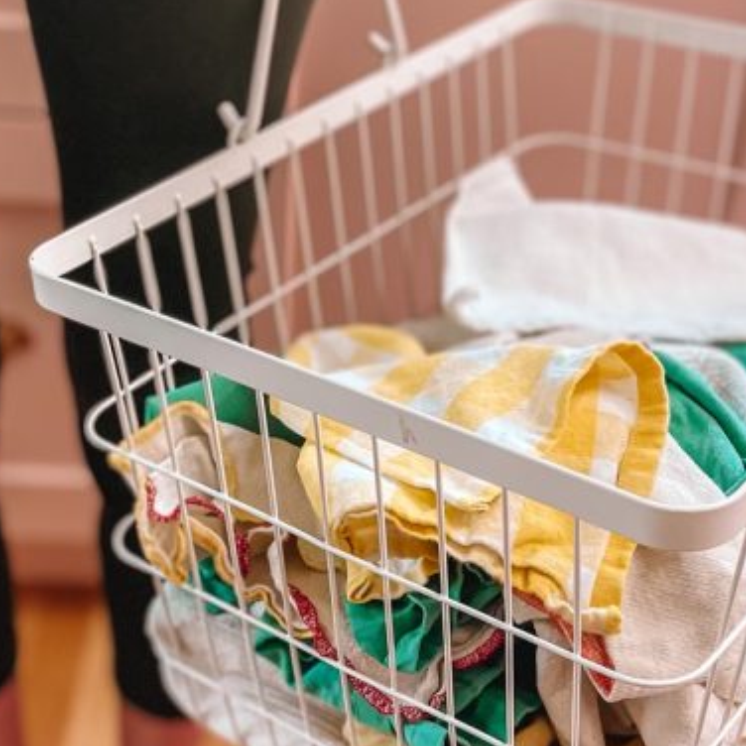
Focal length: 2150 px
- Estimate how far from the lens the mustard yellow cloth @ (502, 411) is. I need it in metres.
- roughly 0.913 metres
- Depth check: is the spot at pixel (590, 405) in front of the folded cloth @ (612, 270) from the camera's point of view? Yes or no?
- yes
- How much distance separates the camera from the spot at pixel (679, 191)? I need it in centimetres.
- roughly 136.6 centimetres
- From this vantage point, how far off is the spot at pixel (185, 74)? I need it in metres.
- roughly 1.010 metres
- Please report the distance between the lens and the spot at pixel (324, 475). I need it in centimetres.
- roughly 88.0 centimetres
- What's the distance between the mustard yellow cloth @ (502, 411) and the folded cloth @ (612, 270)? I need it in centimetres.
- roughly 21.8 centimetres
